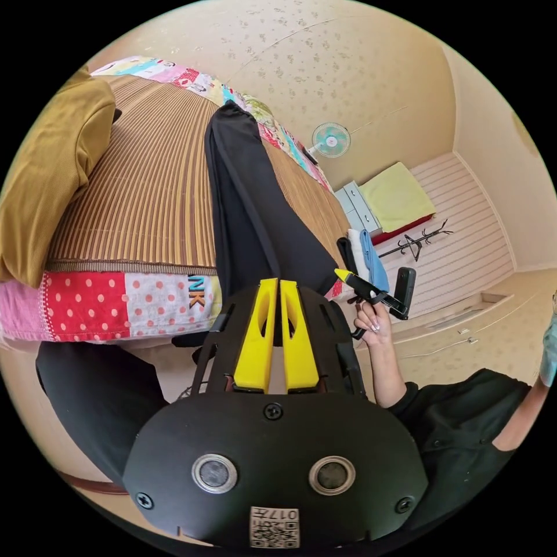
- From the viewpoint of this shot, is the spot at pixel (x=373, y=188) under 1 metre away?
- no
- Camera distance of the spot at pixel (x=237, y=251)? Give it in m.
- about 0.31 metres
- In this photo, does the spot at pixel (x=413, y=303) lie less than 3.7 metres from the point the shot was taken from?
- yes
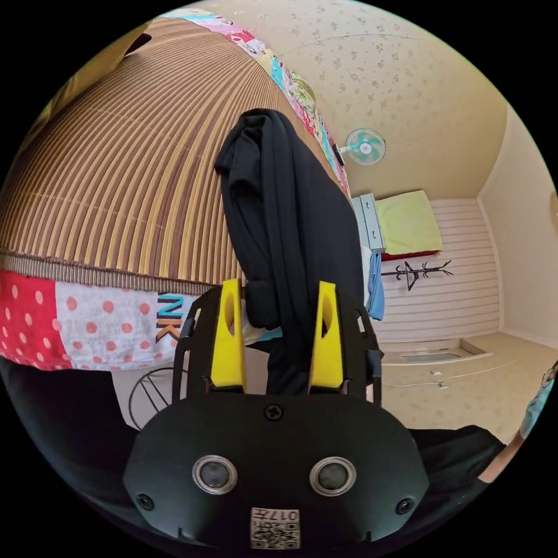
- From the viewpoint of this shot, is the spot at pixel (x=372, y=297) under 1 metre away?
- yes
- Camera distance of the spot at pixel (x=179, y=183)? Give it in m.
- about 0.14 metres
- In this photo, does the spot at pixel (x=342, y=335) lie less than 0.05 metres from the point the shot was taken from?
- no
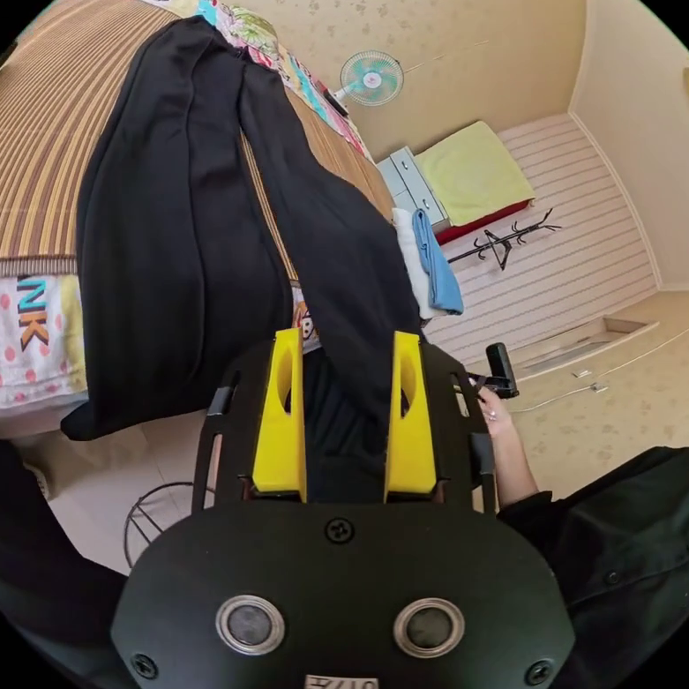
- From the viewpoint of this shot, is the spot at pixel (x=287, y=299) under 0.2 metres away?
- no
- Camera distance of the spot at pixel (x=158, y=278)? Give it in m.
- about 0.18 metres
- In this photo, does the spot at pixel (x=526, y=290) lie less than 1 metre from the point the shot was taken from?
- no
